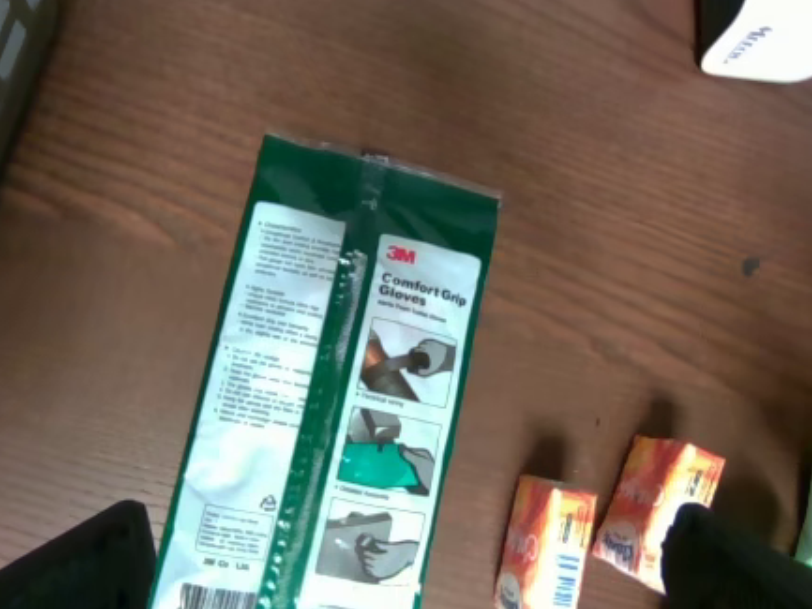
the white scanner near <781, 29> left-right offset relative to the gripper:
221 millimetres to the right
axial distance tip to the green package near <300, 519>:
162 millimetres
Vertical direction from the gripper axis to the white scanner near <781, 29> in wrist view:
Up
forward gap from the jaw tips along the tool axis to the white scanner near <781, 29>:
323 millimetres
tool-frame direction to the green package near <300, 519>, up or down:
Down
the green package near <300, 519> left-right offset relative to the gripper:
52 millimetres to the left
